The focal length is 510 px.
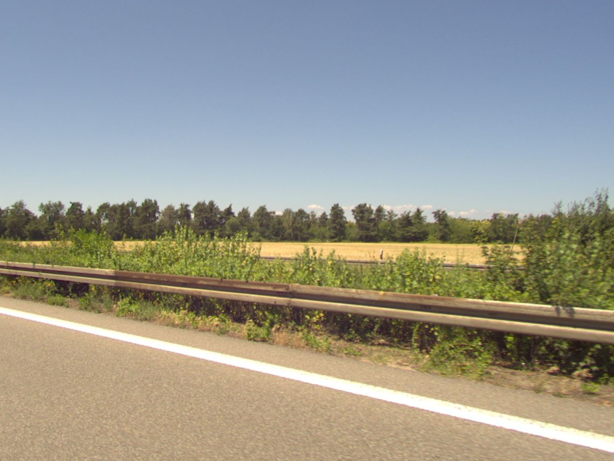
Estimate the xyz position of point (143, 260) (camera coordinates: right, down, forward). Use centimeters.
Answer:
(-339, 60, 1016)

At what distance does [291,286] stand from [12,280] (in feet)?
29.4

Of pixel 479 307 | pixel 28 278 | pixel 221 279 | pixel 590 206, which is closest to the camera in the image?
pixel 479 307

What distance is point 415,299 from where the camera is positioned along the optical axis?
6.06 meters

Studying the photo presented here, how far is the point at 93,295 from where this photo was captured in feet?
36.4

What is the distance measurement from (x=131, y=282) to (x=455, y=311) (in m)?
5.62

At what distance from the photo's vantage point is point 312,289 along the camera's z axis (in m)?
6.78

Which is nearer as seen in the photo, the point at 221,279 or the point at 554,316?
the point at 554,316

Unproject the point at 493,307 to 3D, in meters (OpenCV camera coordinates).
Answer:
(1.88, 0.77, 5.58)

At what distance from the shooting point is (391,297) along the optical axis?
6210 millimetres

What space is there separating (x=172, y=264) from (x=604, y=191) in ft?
75.3

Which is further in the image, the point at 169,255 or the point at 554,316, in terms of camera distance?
the point at 169,255

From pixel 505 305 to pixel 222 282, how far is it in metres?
3.84

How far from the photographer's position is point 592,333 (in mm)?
5174

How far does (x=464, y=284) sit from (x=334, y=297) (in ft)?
5.12

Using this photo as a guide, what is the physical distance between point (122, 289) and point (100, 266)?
1020mm

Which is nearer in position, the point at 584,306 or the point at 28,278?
the point at 584,306

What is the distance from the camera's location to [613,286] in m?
5.71

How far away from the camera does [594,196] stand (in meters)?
26.2

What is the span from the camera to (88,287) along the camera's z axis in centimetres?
1066

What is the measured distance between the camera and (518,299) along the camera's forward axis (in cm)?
562

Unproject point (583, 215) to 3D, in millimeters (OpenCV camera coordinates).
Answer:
(12547, -659, 25670)

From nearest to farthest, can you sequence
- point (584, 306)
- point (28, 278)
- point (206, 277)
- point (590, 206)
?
point (584, 306) < point (206, 277) < point (28, 278) < point (590, 206)
